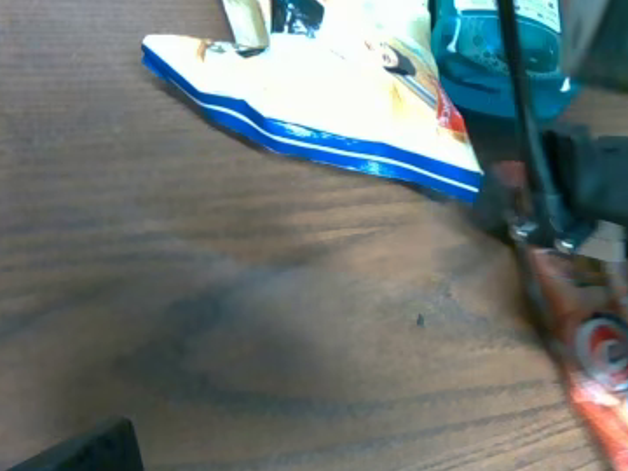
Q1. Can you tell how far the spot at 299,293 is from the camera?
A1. 23.1 centimeters.

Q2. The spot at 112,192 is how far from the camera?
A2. 23.6 centimeters.

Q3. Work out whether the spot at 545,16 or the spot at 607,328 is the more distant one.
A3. The spot at 545,16.

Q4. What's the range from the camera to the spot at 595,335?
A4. 22.4 centimeters.

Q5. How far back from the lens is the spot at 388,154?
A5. 23.6 centimeters.

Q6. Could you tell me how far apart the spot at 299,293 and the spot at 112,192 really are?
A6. 8.2 centimeters.

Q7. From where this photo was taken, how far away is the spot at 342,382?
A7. 21.8 centimeters.

